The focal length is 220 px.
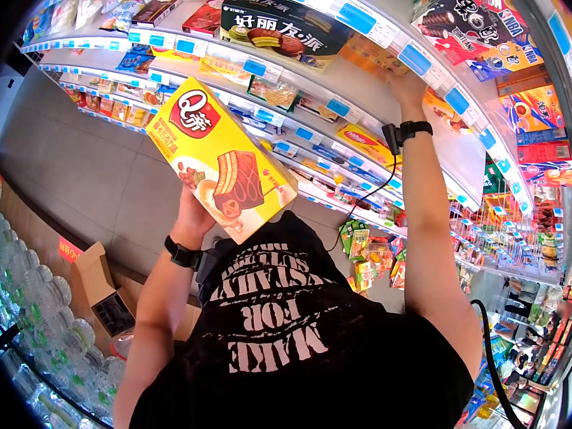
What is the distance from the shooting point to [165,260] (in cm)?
35.2

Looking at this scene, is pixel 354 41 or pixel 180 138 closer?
pixel 180 138

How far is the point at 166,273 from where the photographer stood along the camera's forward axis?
1.121ft

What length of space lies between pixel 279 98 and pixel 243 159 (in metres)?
0.366

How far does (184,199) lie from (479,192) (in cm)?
88.6

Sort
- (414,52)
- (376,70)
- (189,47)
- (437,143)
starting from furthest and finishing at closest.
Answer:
(437,143) > (376,70) > (189,47) > (414,52)

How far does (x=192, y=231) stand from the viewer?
364 mm

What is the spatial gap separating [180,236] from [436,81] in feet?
1.597

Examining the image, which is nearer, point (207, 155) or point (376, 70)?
point (207, 155)

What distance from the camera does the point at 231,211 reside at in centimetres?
28.0

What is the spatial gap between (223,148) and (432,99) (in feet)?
1.895

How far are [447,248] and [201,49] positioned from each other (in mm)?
615

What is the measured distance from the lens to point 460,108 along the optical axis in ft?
0.761

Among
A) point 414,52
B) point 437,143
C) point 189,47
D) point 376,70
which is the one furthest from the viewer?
point 437,143

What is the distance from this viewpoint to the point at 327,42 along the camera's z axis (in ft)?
0.967

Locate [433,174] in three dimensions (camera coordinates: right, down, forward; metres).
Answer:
(0.270, -0.073, 0.333)

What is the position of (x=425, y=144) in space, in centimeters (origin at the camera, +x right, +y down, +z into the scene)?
(26.2, -13.2, 33.9)

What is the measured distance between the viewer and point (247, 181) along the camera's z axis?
0.268 metres

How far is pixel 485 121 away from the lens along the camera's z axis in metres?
0.231

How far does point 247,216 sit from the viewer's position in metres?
0.280

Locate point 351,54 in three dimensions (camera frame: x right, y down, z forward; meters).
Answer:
(0.141, -0.364, 0.383)

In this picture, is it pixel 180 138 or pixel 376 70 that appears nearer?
pixel 180 138

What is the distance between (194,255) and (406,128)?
1.544 ft
